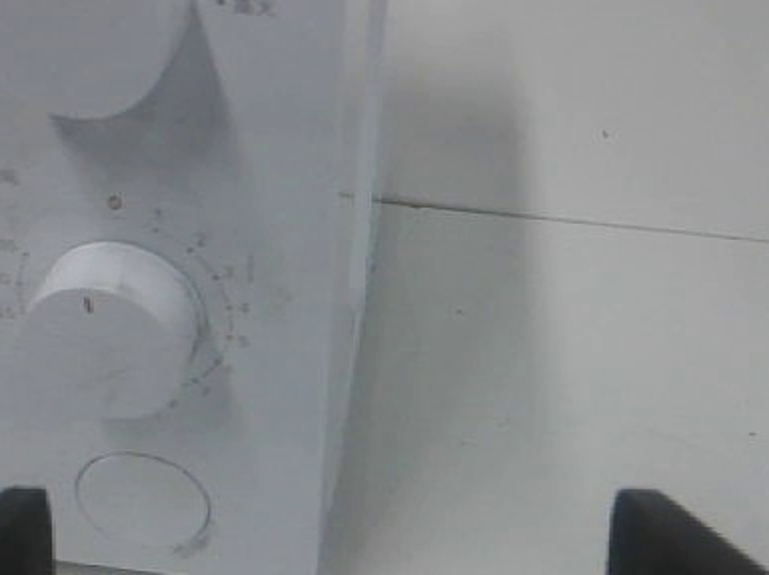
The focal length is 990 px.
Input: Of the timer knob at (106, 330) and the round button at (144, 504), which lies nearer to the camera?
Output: timer knob
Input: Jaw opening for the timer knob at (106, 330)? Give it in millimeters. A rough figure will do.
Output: 37
